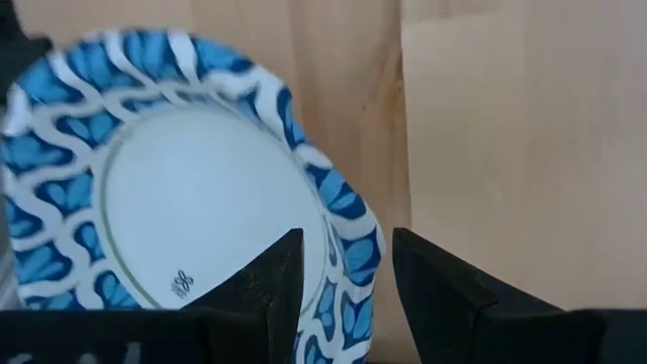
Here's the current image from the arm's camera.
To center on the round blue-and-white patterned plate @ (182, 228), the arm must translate left.
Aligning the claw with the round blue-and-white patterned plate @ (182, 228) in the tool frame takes 8.5 cm left and 2.8 cm down.
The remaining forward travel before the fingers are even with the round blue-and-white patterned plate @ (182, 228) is 6.1 cm.
